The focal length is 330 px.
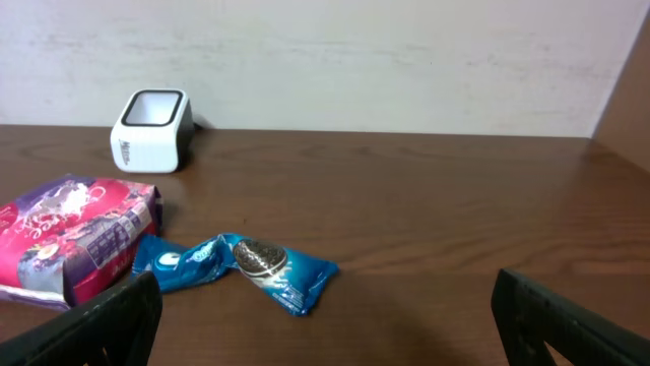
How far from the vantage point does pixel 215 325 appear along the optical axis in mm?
264

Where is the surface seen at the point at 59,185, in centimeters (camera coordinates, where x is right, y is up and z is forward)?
(-25.3, -0.4, 31.4)

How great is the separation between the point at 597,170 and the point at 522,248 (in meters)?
0.272

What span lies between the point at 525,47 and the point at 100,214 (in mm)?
628

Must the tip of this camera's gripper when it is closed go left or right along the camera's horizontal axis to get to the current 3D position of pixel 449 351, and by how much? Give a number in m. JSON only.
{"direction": "right", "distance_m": 0.097}

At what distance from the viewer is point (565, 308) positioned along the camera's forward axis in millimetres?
70

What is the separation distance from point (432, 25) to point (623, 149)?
0.381m

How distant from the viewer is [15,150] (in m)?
0.506

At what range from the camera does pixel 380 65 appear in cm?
54.2

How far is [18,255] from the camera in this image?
0.810 feet

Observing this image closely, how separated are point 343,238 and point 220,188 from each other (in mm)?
182

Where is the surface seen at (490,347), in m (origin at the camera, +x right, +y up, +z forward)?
(0.129, -0.127, 0.251)

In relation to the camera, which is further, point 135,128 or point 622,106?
point 622,106

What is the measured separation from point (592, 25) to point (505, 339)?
635mm

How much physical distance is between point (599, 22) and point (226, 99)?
61.1cm

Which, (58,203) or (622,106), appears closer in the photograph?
(58,203)

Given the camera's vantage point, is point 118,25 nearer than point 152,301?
No

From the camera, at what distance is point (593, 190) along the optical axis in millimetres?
446

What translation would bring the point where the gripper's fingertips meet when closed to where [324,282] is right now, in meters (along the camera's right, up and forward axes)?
(0.002, -0.051, 0.188)

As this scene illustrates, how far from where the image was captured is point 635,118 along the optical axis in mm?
523

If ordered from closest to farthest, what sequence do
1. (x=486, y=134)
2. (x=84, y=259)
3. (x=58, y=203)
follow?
(x=84, y=259) < (x=58, y=203) < (x=486, y=134)

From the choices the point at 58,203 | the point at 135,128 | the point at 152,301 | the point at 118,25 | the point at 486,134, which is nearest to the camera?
the point at 152,301

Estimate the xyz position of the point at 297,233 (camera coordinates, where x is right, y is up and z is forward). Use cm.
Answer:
(-2.7, -5.6, 36.0)

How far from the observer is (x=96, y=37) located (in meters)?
0.516

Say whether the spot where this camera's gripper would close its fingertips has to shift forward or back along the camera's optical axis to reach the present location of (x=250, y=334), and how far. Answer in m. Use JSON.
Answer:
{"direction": "forward", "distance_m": 0.162}

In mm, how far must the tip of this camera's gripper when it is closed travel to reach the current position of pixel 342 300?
204

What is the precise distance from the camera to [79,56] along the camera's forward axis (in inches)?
20.85
